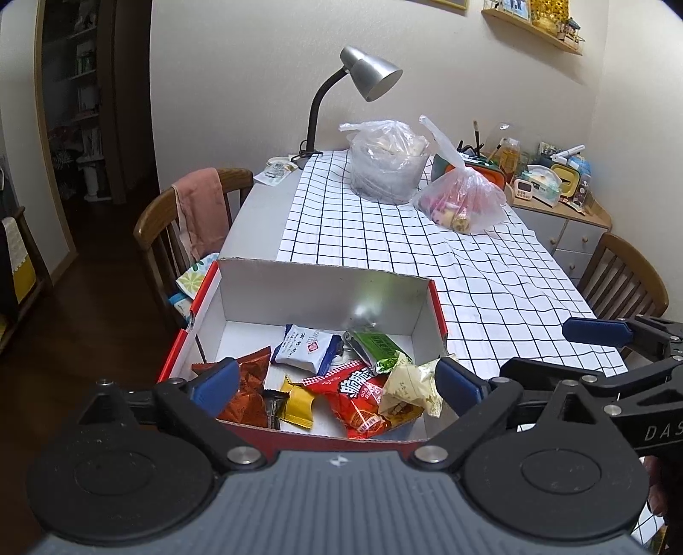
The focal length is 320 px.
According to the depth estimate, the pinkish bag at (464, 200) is 0.707 m from the camera.
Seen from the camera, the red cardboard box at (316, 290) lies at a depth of 0.417 m.
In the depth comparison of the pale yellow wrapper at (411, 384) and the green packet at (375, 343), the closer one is the pale yellow wrapper.
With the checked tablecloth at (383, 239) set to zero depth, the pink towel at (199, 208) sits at 0.133 m.
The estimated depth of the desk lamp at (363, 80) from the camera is 0.738 m.
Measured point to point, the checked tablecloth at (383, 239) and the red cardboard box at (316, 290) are 0.309 m apart.
